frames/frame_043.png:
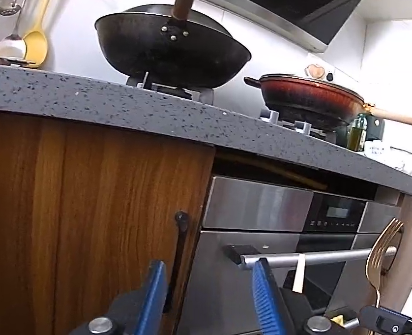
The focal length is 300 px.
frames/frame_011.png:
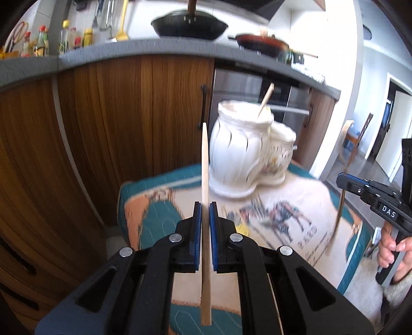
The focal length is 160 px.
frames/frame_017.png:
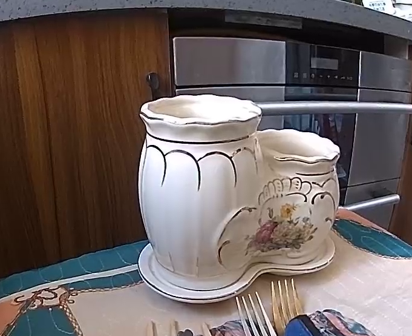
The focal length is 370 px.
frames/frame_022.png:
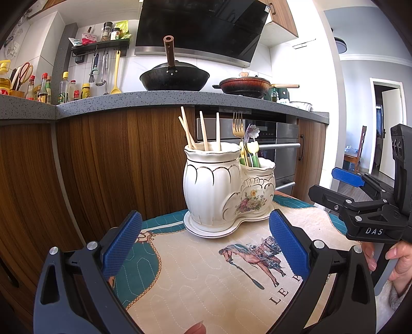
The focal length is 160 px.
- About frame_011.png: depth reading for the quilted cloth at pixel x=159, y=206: 24.5 centimeters
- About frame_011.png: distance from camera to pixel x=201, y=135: 54.0 centimeters
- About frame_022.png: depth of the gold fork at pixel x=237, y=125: 33.7 centimeters
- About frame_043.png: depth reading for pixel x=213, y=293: 44.3 centimeters
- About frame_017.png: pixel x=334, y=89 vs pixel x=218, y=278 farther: Pixel x=334, y=89
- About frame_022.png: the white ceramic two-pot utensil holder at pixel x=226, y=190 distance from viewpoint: 21.4 centimeters
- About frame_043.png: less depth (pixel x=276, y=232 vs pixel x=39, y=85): Pixel x=39, y=85
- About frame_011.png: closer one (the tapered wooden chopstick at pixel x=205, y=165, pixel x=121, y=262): Pixel x=121, y=262
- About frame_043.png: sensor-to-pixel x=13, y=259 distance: 29.4 centimeters
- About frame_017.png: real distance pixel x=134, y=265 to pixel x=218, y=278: 9.4 centimeters
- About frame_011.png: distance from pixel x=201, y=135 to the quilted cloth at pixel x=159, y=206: 34.9 centimeters
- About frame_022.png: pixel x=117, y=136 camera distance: 41.0 centimeters
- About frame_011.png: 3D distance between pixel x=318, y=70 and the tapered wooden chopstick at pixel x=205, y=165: 137.1 centimeters
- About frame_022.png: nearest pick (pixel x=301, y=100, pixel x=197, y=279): Pixel x=197, y=279
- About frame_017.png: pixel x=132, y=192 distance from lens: 56.2 centimeters
